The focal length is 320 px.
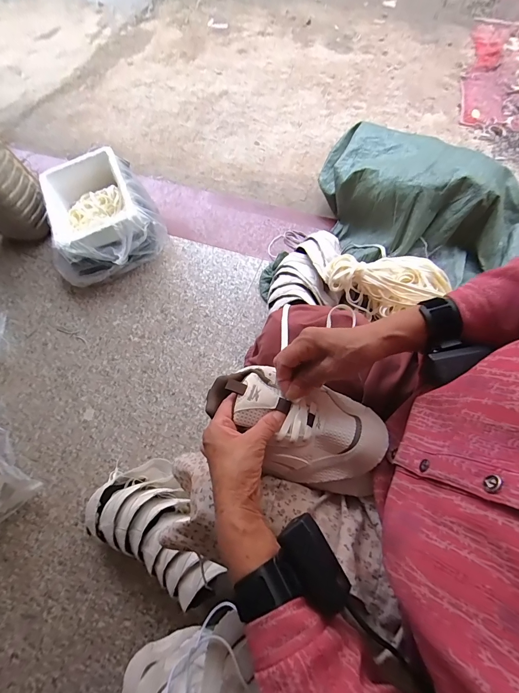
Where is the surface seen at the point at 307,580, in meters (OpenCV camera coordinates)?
(0.040, 0.196, 0.266)

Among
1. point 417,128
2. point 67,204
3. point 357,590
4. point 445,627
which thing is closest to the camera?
point 445,627

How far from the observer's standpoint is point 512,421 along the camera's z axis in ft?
0.738

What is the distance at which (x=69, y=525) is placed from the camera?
0.784 meters

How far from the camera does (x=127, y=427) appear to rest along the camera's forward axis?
859 millimetres

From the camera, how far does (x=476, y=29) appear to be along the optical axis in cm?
177.2

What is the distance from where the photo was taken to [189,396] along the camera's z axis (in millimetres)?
875

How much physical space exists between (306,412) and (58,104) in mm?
2047

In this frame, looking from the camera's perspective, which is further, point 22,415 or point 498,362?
point 22,415

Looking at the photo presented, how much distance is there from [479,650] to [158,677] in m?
0.544

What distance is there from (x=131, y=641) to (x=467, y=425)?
83.1cm

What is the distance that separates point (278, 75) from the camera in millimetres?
1610

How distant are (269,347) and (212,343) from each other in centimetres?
48.6

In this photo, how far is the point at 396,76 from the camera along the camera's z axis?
5.190 ft

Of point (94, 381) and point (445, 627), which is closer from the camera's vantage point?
point (445, 627)

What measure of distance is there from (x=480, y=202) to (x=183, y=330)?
32.41 inches

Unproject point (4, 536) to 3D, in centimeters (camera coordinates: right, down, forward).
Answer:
(-62.7, 46.6, 78.2)

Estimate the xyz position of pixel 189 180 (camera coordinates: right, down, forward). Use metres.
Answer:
(-0.267, -0.636, 1.220)

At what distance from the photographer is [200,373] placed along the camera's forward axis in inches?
35.19

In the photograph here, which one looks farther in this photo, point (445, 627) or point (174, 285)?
point (174, 285)

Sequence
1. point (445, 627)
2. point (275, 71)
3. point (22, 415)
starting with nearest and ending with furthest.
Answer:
1. point (445, 627)
2. point (22, 415)
3. point (275, 71)

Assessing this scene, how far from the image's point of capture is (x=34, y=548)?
773 millimetres

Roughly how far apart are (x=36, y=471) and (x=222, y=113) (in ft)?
5.205
